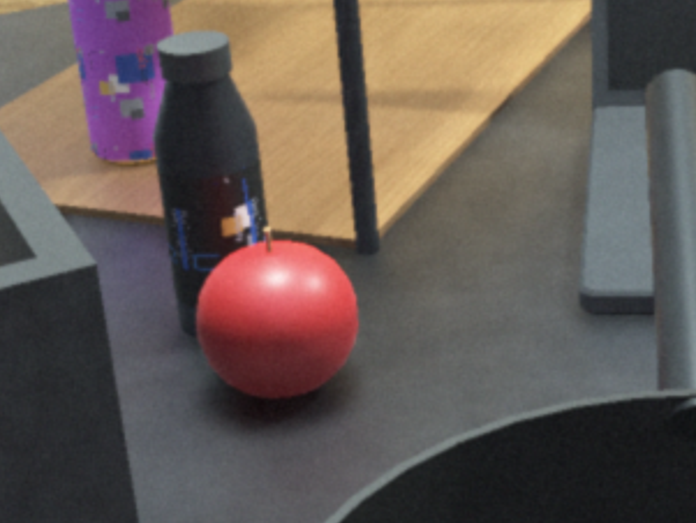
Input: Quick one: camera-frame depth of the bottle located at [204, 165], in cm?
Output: 68.2
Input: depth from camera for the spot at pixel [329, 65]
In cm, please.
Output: 102.1
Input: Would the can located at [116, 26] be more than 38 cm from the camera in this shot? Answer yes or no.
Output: yes
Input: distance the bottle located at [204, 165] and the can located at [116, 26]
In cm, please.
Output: 20.3
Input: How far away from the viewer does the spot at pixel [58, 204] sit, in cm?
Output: 85.9
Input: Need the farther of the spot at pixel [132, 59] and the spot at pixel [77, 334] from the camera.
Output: spot at pixel [132, 59]
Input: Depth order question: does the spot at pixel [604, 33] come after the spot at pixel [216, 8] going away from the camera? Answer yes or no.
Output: no
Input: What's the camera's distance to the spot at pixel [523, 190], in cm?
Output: 83.5
